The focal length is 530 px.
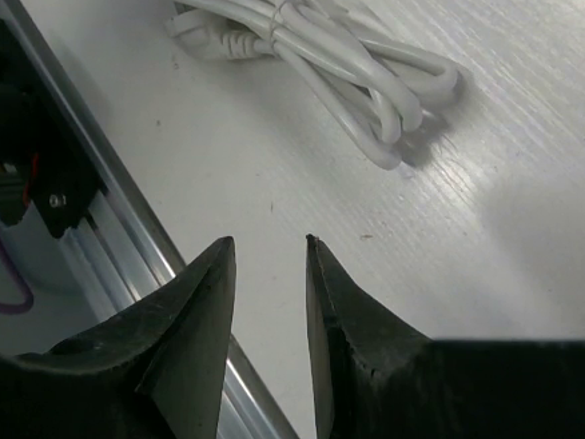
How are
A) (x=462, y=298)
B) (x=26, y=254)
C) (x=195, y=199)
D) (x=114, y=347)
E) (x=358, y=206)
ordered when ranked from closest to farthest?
(x=114, y=347) < (x=462, y=298) < (x=358, y=206) < (x=195, y=199) < (x=26, y=254)

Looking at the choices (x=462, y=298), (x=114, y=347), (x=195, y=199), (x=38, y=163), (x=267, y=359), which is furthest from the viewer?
(x=38, y=163)

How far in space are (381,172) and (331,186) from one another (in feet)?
0.092

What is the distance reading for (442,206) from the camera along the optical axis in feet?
0.759

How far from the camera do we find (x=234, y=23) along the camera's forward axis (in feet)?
0.888

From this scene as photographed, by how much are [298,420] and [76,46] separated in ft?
0.996

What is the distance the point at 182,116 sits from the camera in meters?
0.323

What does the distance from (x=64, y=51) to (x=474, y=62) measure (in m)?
0.313

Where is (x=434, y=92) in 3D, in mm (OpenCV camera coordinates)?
(61, -54, 222)

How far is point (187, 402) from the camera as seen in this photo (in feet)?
0.289

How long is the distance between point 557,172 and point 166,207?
230 mm

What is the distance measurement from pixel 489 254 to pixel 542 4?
0.102 metres

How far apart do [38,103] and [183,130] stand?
15.4 centimetres

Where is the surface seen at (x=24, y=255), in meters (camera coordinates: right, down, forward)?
(-0.230, 0.031, 0.449)

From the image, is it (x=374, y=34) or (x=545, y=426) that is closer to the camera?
(x=545, y=426)

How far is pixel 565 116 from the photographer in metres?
0.199

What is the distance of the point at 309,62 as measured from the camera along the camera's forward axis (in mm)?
239

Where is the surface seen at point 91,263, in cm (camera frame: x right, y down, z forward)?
(-14.9, 3.2, 39.0)

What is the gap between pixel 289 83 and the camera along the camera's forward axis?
0.272 meters

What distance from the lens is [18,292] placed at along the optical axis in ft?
1.515

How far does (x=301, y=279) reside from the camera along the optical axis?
281 mm

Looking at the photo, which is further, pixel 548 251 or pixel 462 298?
pixel 462 298

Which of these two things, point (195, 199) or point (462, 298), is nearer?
point (462, 298)
